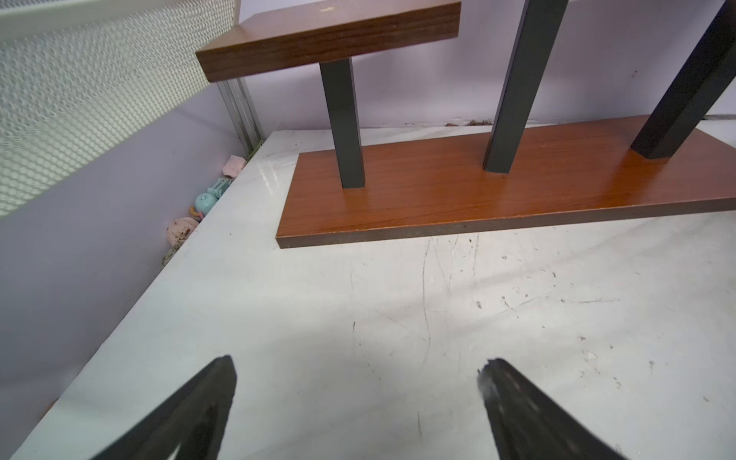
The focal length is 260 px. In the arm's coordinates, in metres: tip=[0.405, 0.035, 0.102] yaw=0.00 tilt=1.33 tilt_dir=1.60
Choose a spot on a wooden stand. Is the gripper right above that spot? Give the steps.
Wooden stand: at (579, 178)
Going straight down, the gripper lands at: (377, 436)
Gap right in the image: about 0.214 m
Gap up in the image: about 0.187 m
Image right, in the arm's axes = (cos(yaw), sin(yaw)) = (cos(0.00), sin(0.00)) = (1.000, 0.000)
Image up, in the arm's axes = (-sin(yaw), cos(yaw)) = (0.000, 1.000)
Move = gap right * image right + gap up * image up = 0.214 * (1.000, 0.000) + 0.187 * (0.000, 1.000) = (0.214, 0.187) m
New position = tip + move = (0.405, 0.035) + (0.214, 0.187) = (0.619, 0.222) m
Distance to move = sqrt(0.214^2 + 0.187^2) = 0.284 m
Lined up (within 0.02 m)? 0.284 >= 0.02, so no
